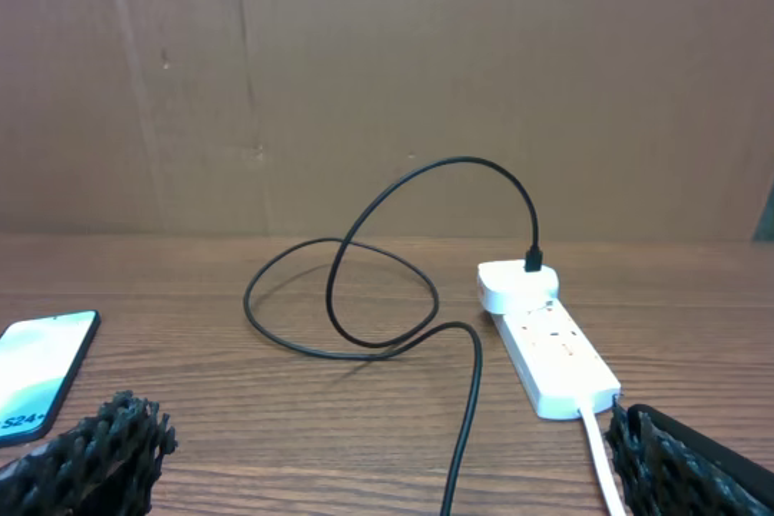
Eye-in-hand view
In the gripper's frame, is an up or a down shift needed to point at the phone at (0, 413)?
Down
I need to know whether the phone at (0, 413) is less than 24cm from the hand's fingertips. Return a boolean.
False
